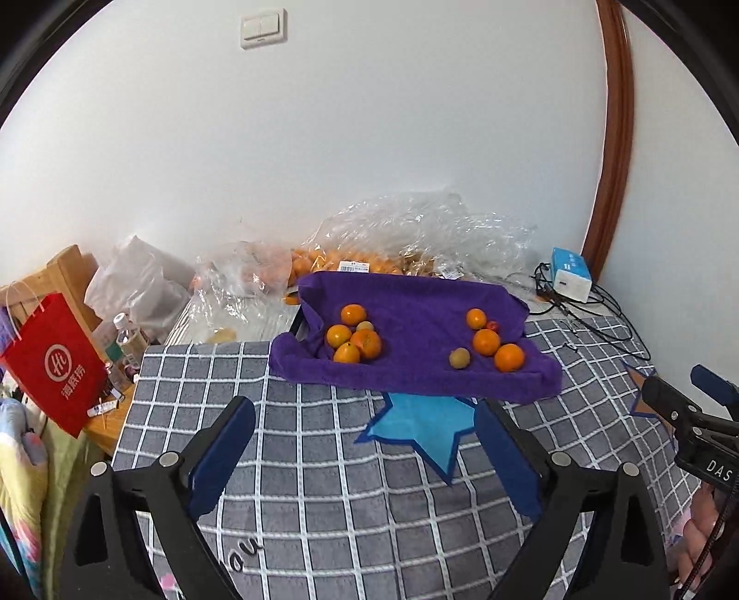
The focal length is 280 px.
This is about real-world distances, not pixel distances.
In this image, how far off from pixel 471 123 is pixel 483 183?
13.4cm

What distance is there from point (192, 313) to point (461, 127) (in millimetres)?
593

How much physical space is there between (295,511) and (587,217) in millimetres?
858

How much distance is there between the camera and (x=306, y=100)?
40.6 cm

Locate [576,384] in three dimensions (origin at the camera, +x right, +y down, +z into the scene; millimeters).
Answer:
(307, 93, 322)

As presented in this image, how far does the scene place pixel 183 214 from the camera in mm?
518

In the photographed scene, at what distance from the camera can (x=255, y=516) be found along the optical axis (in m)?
0.21

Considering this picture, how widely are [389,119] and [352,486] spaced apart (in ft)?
1.89

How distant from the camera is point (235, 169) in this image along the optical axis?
47.6 centimetres

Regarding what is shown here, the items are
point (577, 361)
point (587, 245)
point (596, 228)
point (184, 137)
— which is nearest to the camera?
point (577, 361)

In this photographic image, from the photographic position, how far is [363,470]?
256 mm

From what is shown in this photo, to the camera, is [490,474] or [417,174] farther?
[417,174]

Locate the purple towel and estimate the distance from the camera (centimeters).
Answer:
(416, 369), 31.5 centimeters

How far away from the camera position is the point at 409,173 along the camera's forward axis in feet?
1.66

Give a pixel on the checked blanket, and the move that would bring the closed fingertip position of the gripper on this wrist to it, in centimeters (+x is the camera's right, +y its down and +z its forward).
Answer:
[324, 462], offset (-4.2, 11.1, 13.4)

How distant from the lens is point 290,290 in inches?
20.00

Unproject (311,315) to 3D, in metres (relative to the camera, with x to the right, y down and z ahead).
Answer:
(-0.074, -0.006, 0.394)

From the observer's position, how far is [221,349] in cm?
36.8

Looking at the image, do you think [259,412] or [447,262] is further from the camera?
[447,262]
